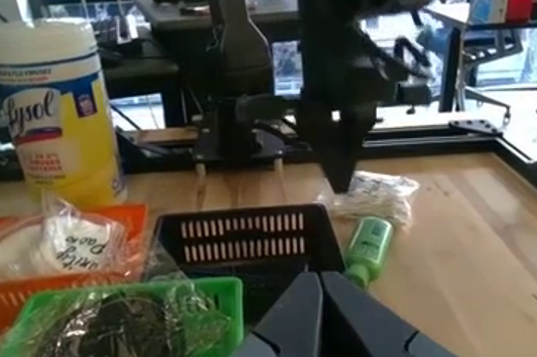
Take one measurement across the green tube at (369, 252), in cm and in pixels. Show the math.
Real size ≈ 3.3 cm
Opposite edges: (349, 246), (384, 257)
Apparent size = √((384 − 349)² + (257 − 246)²) = 37 px
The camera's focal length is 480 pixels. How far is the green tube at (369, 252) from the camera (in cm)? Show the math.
Distance from the camera = focal length × real size / apparent size = 480 × 3.3 / 37 = 42.8 cm
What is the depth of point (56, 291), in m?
0.330
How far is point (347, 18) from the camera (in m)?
0.395
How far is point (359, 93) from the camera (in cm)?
38.6
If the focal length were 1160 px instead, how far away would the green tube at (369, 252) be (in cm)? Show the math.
Distance from the camera = focal length × real size / apparent size = 1160 × 3.3 / 37 = 103.5 cm
